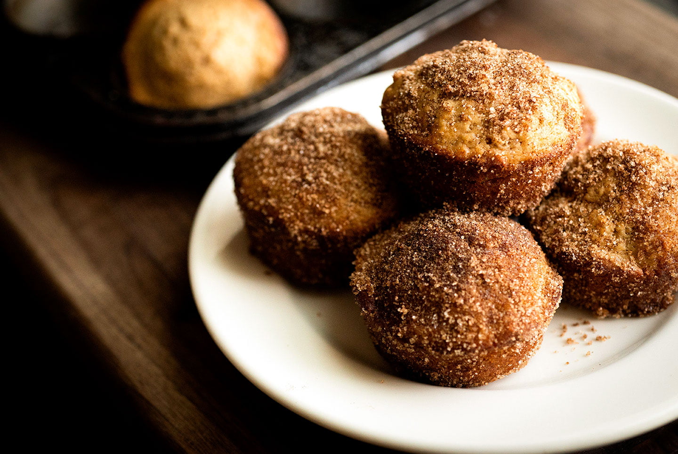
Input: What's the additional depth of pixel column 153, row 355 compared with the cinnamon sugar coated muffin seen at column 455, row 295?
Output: About 0.073 metres further away.
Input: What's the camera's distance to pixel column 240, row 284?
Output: Approximately 0.348 metres.
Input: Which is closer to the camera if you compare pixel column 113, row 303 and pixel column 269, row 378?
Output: That's pixel column 269, row 378.
